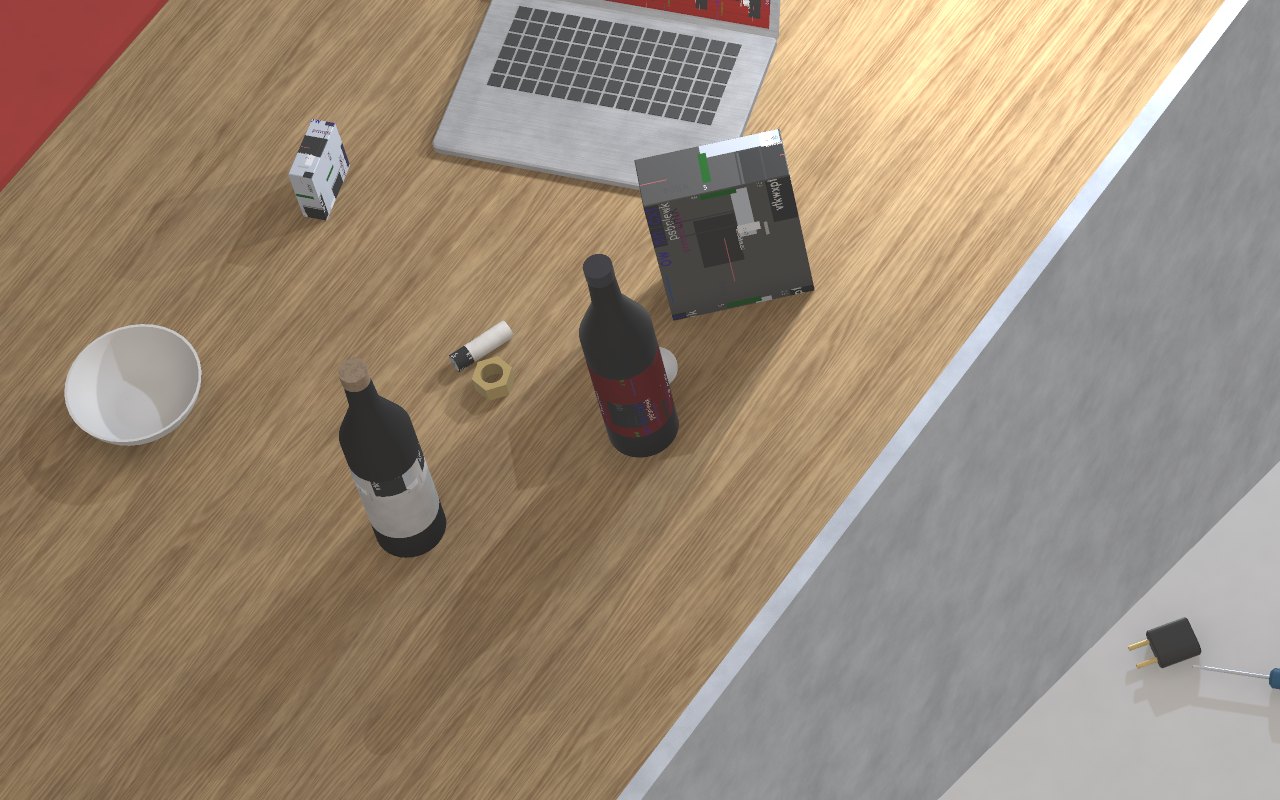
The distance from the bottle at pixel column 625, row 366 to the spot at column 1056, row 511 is 0.51 m.
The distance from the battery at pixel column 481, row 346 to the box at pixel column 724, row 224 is 0.31 m.
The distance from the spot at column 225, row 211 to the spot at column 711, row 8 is 0.58 m.
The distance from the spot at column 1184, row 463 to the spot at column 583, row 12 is 0.83 m.
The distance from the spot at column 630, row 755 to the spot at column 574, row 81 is 0.85 m.
